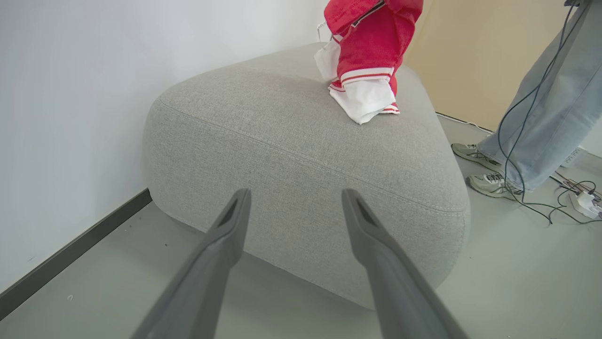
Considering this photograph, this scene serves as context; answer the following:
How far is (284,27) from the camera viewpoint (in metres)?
0.839

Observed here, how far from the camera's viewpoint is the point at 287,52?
0.638 m

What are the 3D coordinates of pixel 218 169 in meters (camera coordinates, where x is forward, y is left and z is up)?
(0.326, 0.117, -0.008)

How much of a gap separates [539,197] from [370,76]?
1.278 meters

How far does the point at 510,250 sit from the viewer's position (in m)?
0.715

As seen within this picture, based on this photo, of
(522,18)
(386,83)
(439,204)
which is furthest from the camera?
(522,18)

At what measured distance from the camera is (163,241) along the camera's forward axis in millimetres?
506

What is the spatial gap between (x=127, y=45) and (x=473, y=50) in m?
1.778

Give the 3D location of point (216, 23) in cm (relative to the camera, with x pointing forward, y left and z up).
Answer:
(53.5, 20.1, 33.5)

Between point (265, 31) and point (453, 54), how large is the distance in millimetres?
1322

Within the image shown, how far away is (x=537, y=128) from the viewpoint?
2.632ft

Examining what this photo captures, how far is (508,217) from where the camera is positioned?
854 mm

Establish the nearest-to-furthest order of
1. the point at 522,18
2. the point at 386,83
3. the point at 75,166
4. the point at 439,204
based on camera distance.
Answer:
the point at 439,204
the point at 386,83
the point at 75,166
the point at 522,18

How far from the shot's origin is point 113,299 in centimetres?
39.6

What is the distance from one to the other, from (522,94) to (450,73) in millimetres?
721

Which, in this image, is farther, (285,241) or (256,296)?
(256,296)

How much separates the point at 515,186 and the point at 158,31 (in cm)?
132.3

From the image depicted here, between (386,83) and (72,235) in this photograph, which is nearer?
(386,83)

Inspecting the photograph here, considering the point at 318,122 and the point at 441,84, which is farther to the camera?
the point at 441,84

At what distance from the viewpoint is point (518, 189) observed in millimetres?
928

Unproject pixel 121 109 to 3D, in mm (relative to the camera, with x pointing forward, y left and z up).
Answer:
(412, 332, 101)

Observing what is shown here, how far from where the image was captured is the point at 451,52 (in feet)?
4.700

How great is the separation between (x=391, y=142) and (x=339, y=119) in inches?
3.26
